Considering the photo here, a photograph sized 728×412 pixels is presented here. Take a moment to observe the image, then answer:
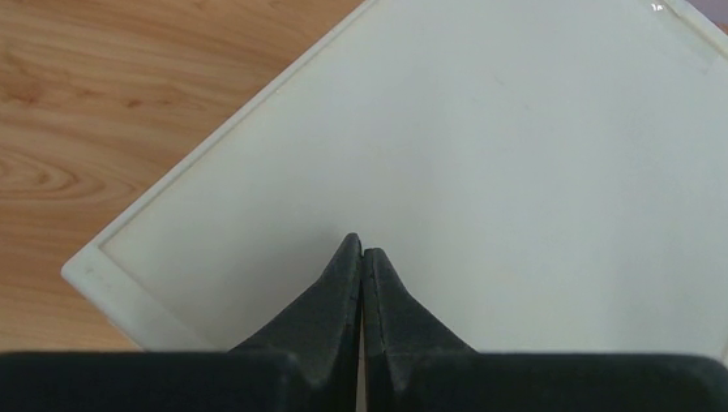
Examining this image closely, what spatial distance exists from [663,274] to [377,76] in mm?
110

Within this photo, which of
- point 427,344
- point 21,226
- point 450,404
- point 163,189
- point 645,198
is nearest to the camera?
point 450,404

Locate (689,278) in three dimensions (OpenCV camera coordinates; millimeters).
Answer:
(105, 23, 180)

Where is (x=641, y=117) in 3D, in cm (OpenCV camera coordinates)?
(9.8, -3.1, 19.6)

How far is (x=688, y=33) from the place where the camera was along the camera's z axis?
0.709 ft

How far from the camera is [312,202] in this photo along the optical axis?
6.03 inches

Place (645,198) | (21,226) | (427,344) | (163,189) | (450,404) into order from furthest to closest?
(21,226) > (645,198) > (163,189) > (427,344) > (450,404)

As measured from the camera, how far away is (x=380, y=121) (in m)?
0.167

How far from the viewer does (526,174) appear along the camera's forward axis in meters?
0.176

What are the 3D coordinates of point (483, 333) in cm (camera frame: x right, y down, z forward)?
(3.3, 3.5, 15.5)

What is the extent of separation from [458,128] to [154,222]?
93 millimetres

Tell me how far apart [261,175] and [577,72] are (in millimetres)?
118

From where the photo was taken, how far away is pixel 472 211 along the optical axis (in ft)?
0.547

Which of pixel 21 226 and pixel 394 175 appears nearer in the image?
pixel 394 175

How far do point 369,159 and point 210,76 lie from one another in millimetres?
295

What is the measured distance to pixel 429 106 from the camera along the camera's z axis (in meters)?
0.174

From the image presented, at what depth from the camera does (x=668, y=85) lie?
8.05 inches

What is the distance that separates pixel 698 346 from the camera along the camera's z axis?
0.566 ft

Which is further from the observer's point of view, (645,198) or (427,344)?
(645,198)

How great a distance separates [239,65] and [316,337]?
377mm

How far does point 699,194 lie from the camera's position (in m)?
0.193

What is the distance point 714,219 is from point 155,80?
0.360 metres
